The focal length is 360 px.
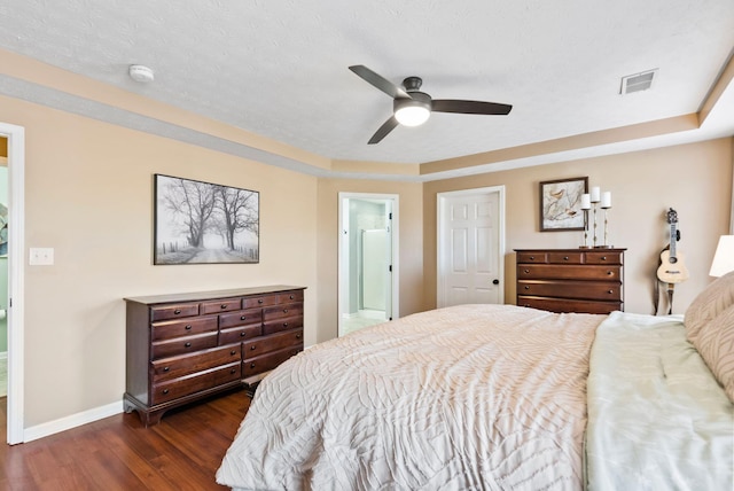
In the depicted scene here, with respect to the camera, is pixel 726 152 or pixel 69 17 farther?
pixel 726 152

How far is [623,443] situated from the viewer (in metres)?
0.85

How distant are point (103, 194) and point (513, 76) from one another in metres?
3.09

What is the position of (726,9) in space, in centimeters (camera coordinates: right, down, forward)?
(174, -114, 173)

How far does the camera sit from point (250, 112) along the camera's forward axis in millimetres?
2982

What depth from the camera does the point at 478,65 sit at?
7.44 feet

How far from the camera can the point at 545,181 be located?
409 centimetres

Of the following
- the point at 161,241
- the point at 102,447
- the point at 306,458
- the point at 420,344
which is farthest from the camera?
the point at 161,241

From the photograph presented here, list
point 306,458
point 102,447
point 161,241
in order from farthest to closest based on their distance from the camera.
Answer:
point 161,241 → point 102,447 → point 306,458

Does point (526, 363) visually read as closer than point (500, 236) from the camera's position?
Yes

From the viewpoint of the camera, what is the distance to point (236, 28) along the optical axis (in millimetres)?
1890

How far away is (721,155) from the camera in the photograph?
3.20m

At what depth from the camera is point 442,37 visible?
6.47 feet

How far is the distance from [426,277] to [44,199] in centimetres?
407

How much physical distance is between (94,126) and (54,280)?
1.15 meters

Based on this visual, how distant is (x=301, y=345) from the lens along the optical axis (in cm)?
372

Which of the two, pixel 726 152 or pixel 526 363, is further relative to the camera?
pixel 726 152

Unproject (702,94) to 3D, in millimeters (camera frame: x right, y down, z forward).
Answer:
(2466, -1109, 2629)

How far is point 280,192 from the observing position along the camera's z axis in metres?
4.20

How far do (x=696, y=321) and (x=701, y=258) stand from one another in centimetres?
244

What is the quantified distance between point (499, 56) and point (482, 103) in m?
0.27

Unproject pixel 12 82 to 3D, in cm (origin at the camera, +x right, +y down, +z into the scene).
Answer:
(-213, -98, 215)

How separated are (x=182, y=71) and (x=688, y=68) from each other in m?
3.24
